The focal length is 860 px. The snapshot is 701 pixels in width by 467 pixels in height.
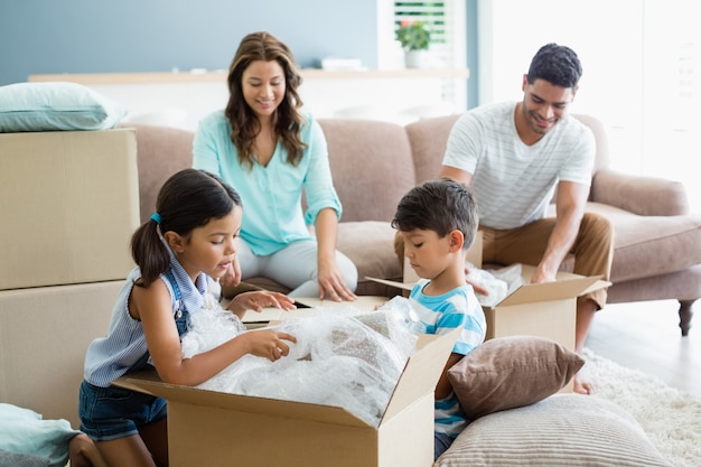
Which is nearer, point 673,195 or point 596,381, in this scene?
point 596,381

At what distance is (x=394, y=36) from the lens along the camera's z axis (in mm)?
7398

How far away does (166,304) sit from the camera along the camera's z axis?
1598 millimetres

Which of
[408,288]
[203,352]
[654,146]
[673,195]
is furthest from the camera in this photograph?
[654,146]

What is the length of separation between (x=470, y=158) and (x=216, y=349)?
5.21 feet

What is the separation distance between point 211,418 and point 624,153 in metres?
4.58

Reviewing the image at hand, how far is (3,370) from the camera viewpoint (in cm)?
226

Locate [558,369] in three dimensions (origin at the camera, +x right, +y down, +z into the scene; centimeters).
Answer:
(43, 28, 178)

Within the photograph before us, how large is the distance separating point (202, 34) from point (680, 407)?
5027 mm

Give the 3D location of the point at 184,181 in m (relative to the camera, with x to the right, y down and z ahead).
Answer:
(-0.32, -0.10, 1.67)

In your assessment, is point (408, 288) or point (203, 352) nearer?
point (203, 352)

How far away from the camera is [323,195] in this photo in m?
2.84

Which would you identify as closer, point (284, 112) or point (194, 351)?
point (194, 351)

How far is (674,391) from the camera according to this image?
9.04 ft

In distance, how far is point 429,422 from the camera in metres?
1.52

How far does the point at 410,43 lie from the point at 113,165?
467 centimetres

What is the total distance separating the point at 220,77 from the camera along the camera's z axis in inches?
228

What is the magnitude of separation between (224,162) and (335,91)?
3613 mm

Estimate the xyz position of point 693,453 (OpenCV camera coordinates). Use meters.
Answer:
(0.90, 0.57, 2.25)

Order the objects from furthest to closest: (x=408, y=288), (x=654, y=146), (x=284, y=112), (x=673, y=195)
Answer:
(x=654, y=146) → (x=673, y=195) → (x=284, y=112) → (x=408, y=288)

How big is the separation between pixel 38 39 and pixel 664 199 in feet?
15.5

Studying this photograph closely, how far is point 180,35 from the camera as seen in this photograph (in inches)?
261

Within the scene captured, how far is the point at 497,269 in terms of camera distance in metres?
3.05
